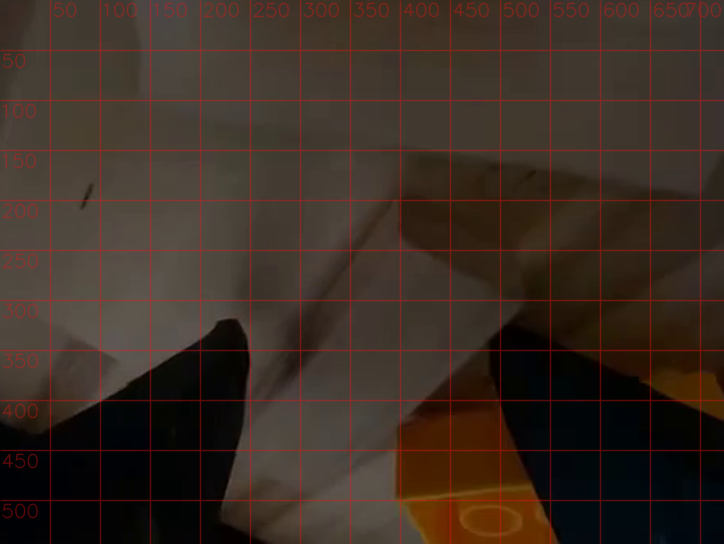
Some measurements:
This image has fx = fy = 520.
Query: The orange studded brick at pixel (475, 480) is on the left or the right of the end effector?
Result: Right.
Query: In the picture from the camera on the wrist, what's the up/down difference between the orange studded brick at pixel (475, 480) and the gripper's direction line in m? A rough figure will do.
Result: Down by 0.02 meters.
